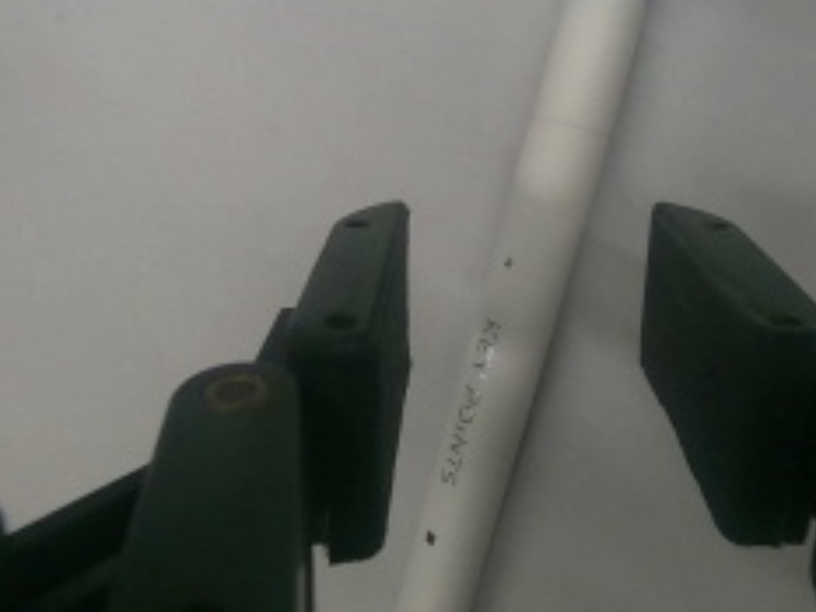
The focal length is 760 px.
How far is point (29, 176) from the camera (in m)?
0.161
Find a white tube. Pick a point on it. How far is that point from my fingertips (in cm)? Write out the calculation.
Where the fingertips would meet: at (505, 260), depth: about 11.2 cm
White tube: at (590, 54), depth: about 11.5 cm
Ahead = object depth - fingertip depth = 11.5 - 11.2 = 0.3 cm
Right of the fingertips: about 1.3 cm
Down from the fingertips: about -3.1 cm
Straight-line distance = sqrt(ahead^2 + right^2 + down^2) = sqrt(0.3^2 + 1.3^2 + (-3.1)^2) = 3.4 cm
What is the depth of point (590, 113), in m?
0.116
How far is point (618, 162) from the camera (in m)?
0.125
